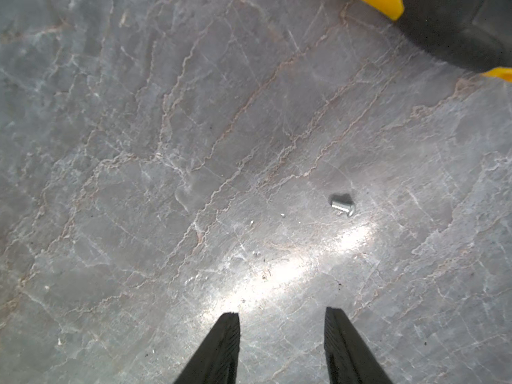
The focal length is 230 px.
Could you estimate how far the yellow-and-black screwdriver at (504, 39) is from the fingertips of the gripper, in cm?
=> 13.8
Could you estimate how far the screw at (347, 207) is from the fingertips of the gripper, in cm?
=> 7.4
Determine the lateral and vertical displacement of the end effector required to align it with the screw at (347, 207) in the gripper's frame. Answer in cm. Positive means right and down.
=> 3.8, -2.2
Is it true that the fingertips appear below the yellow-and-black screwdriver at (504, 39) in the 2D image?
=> yes
